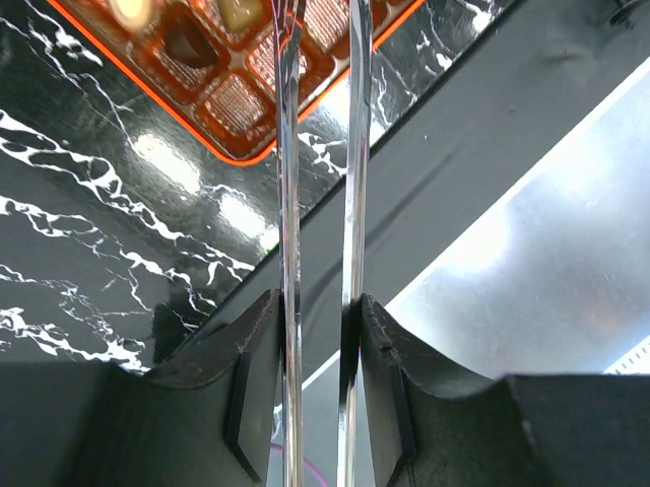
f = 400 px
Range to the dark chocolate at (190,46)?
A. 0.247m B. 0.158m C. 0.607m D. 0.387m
A
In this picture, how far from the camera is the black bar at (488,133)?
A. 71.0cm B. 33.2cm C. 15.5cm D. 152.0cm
B
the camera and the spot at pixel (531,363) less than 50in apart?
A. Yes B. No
A
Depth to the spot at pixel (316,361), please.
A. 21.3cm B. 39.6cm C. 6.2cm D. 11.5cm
B
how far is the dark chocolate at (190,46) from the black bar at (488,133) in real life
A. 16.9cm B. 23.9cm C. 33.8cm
B
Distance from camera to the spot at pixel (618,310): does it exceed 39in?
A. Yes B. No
B
